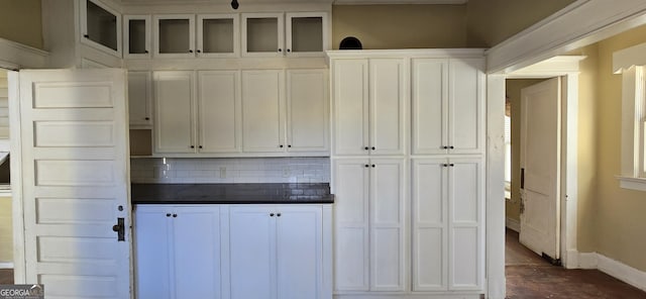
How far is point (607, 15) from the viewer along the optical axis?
1.54m

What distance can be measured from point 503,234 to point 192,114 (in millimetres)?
2980

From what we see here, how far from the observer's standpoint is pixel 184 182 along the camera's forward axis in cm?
339

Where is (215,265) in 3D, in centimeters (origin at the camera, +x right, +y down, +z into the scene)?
(-86, 93, 260)

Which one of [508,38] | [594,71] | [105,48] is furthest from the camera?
[594,71]

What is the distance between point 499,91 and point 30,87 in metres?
3.57

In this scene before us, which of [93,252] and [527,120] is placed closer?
[93,252]

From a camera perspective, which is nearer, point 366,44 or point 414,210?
point 414,210

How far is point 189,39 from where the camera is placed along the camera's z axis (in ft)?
10.2

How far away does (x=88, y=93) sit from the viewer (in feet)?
7.72

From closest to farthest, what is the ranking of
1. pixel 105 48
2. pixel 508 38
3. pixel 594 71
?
pixel 508 38 → pixel 105 48 → pixel 594 71

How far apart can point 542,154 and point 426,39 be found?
1.95 m

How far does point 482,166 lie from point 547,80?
5.79 feet

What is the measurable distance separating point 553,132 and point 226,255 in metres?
3.57

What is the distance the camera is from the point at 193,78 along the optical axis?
3.06 m

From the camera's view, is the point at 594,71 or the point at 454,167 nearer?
the point at 454,167

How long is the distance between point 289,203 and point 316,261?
52 centimetres

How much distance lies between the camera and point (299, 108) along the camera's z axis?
306 cm

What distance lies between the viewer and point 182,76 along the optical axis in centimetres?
306

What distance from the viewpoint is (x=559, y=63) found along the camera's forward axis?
3373mm

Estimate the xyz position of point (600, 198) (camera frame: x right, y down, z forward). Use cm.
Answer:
(294, 52, 343)

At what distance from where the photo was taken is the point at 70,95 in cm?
235

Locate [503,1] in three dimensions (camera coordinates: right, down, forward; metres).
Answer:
(1.41, -1.16, 2.53)
